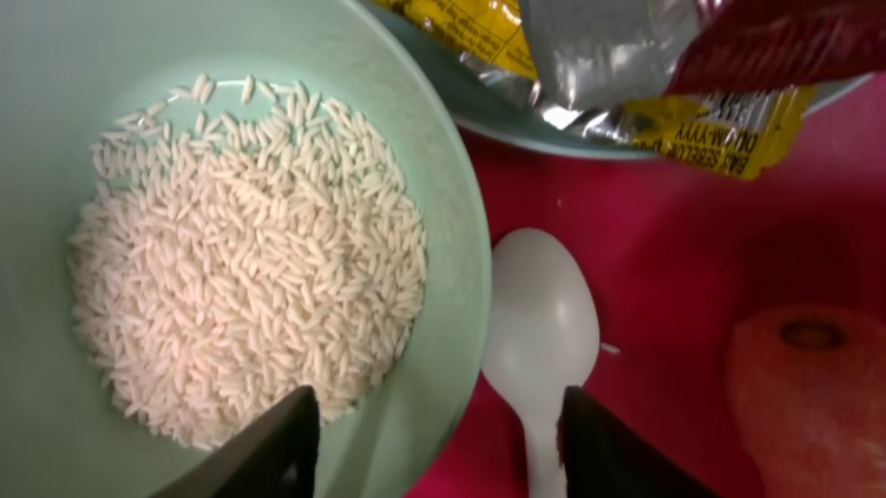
With respect to the fingers, the white spoon at 543,343 is located on the right.
In the tool frame, the up-or-down offset from the tool line to the light blue bowl at 97,54 is 6.8 centimeters up.
The side of the gripper that the light blue bowl at 97,54 is on is the left.
The axial distance from the jaws to the white spoon at 543,343 is 2.8 centimeters.
